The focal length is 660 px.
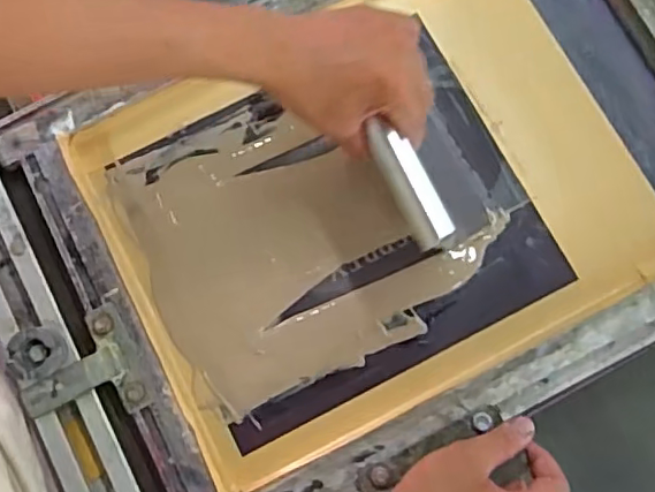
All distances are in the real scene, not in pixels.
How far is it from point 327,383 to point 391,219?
14.4 centimetres

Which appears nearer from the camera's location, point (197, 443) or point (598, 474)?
point (197, 443)

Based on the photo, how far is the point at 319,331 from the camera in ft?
1.789

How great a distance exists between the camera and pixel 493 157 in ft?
1.835

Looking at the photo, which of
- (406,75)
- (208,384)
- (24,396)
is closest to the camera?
(406,75)

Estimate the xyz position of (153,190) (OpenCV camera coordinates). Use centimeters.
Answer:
(-15.1, -4.8, 55.6)

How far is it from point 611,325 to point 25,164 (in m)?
0.482

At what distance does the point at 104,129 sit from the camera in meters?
0.557

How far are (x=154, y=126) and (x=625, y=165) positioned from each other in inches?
15.56

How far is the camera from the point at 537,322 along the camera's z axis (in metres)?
0.543

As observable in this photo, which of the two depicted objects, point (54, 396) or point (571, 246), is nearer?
point (54, 396)

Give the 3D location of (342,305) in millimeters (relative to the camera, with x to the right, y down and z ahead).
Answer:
(11, 48, 549)

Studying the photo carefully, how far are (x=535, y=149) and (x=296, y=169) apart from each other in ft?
0.656

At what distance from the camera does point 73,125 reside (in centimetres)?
53.4

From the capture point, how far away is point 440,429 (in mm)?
509

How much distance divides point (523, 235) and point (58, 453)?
408mm

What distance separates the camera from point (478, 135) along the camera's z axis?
1.843 ft

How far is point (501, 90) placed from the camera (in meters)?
0.564

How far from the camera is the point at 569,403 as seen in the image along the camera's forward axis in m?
0.576

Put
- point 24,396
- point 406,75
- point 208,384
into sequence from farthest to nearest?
point 208,384 → point 24,396 → point 406,75

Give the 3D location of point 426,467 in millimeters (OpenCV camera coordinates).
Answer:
(65, 147, 458)

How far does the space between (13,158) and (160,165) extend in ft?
0.400
